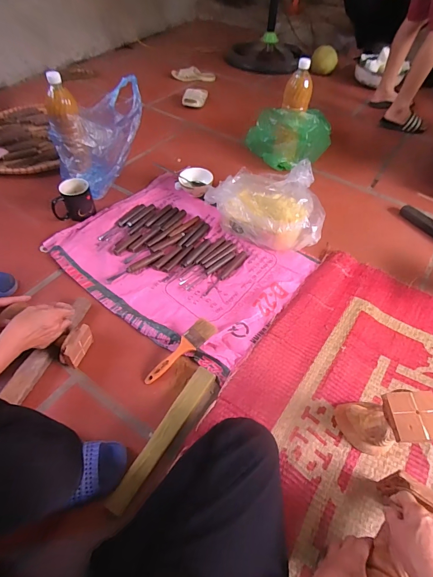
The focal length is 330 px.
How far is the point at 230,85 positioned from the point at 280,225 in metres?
1.13

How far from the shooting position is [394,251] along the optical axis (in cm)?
95.7

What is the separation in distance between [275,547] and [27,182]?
112.4cm

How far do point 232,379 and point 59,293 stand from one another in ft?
1.48

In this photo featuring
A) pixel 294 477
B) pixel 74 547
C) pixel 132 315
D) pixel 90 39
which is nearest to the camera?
pixel 74 547

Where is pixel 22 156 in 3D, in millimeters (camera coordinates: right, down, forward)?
(-654, -447, 1106)

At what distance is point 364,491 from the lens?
0.57 m

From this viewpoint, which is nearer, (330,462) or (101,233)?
(330,462)

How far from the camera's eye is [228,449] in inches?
19.07

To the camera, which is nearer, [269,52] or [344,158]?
[344,158]

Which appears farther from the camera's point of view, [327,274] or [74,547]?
[327,274]

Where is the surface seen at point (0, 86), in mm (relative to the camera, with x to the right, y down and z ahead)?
(-909, -850, 1378)

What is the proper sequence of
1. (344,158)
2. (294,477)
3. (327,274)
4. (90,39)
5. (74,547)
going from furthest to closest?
(90,39), (344,158), (327,274), (294,477), (74,547)

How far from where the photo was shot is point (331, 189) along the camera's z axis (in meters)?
1.07

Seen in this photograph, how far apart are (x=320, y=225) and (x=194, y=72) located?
1.15 meters

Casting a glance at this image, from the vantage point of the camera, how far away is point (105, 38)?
5.504 ft

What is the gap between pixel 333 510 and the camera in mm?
548

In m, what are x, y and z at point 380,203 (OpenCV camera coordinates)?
(0.524, -0.273, 1.048)

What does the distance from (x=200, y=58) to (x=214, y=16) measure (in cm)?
42.8

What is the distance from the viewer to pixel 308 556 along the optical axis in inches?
20.13

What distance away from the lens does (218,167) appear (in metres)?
1.13

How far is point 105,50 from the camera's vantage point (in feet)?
5.58

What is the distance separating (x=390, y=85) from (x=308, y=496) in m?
1.57
